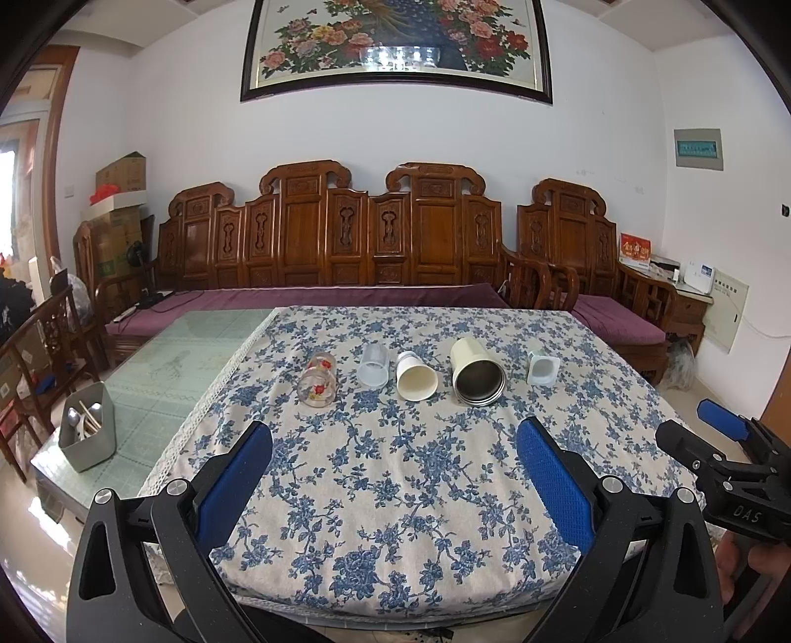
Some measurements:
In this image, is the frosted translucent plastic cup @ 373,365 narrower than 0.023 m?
no
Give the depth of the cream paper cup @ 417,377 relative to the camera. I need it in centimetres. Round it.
52 cm.
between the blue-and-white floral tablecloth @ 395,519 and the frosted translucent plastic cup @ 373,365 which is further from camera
The frosted translucent plastic cup is deeper.
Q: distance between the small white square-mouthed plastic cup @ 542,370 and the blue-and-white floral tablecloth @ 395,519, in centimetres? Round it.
Straight line: 41 cm.
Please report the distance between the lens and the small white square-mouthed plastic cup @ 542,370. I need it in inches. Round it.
Approximately 22 in.
